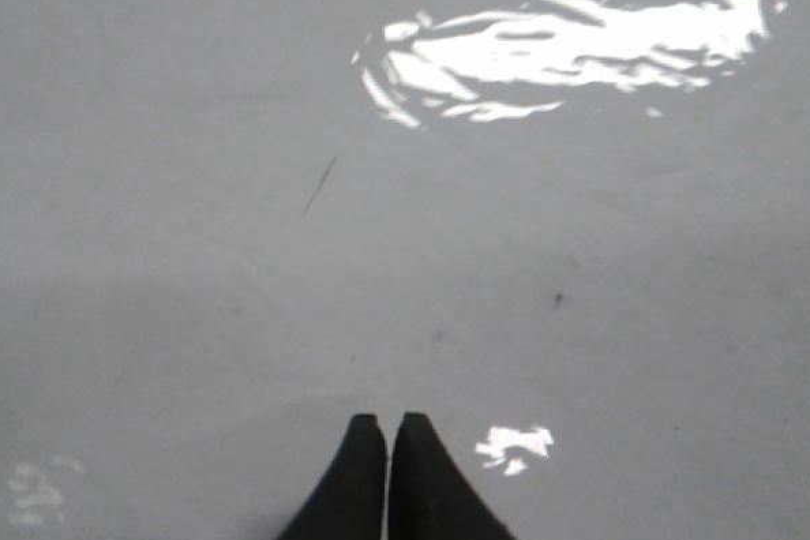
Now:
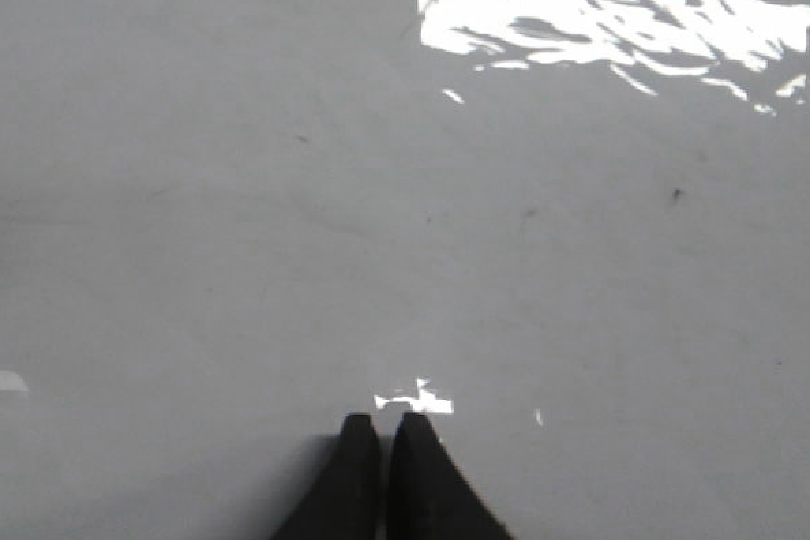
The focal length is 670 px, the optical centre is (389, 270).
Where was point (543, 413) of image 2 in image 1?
hidden
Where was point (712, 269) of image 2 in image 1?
[603, 352]
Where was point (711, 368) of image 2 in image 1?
[616, 441]
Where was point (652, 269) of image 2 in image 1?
[551, 361]
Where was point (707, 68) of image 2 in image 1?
[571, 180]
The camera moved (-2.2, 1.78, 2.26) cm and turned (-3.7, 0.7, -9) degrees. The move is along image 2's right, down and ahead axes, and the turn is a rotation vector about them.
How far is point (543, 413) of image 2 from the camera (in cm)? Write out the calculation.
Match in image 1: hidden, so can't triangulate
Depth by eye ≈ 13.6 cm
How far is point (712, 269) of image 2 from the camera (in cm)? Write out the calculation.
Match in image 1: (603, 352)
Lens distortion: small
Without the rotation = (603, 352) rotated by (3.7, -0.7, 9) degrees = (581, 340)
Parallax in x = 581 − 712 = -131 px
Pixels from centre = 581 − 389 = 192 px
Depth = (focal length × move right − pixels from centre × move ahead) / parallax = (670 × (-2.2) − 192 × 2.26) / (-131) = (-1474 − 433.92) / (-131) = -1907.92 / (-131) = 14.6 cm
